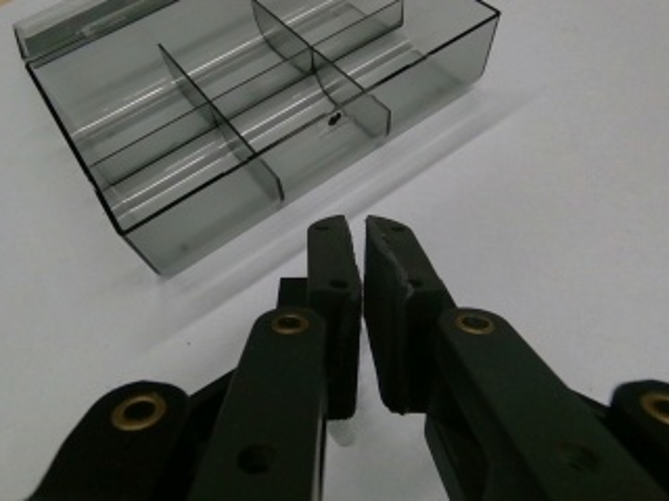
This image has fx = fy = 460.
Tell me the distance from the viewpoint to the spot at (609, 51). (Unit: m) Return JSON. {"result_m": 0.245}
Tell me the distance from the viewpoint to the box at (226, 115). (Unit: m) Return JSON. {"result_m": 0.232}
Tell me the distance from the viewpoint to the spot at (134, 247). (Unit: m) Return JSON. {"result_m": 0.162}
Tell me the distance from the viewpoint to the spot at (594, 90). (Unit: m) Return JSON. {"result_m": 0.231}
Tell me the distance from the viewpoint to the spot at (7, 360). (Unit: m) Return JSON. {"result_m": 0.181}
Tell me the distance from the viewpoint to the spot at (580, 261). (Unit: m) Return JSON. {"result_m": 0.185}
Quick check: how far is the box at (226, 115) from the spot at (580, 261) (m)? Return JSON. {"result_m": 0.178}
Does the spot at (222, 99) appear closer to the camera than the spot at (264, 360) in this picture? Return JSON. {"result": false}
